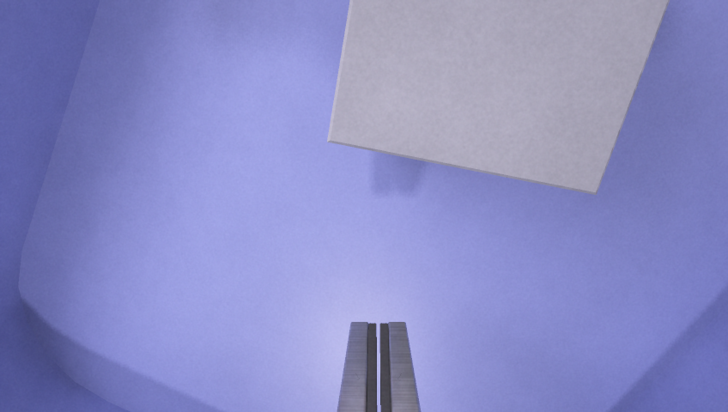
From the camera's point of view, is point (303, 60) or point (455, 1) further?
point (303, 60)

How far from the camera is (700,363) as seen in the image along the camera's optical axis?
141 mm

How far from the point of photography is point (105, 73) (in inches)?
5.09

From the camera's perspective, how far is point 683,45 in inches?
4.67

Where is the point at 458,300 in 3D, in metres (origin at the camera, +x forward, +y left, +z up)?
(0.147, -0.031, -0.031)

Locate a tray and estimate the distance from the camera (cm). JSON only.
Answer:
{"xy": [292, 237], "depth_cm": 14.3}

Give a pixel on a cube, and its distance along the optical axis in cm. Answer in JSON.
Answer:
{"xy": [494, 83], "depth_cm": 7.6}

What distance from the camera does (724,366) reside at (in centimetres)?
13.3

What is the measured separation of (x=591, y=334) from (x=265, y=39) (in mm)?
138

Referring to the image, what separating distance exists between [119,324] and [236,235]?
57 mm

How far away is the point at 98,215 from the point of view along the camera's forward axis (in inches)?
5.66

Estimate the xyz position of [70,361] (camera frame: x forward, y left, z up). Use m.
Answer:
(0.163, 0.108, -0.057)

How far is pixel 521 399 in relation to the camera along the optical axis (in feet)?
0.518

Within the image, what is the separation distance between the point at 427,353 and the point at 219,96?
0.107 meters

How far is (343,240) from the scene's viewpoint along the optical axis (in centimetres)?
14.2

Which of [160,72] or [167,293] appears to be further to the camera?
[167,293]

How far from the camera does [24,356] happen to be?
154 millimetres

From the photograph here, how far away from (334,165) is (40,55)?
0.263ft
